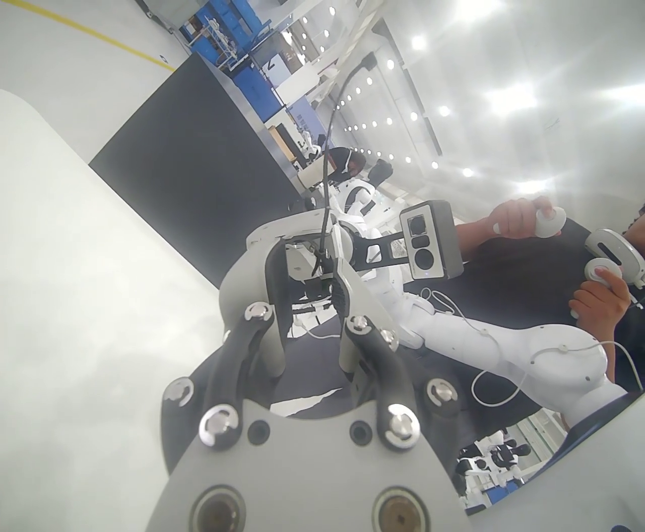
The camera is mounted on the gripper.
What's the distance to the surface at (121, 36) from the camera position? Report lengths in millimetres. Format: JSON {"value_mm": 2301}
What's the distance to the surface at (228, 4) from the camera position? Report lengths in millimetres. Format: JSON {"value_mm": 3920}
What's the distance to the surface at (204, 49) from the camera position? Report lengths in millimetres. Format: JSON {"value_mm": 4270}
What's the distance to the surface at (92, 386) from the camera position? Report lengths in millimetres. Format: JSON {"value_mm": 262}
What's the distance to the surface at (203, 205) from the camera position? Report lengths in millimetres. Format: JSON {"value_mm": 719}
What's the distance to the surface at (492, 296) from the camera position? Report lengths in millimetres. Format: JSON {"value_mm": 510}
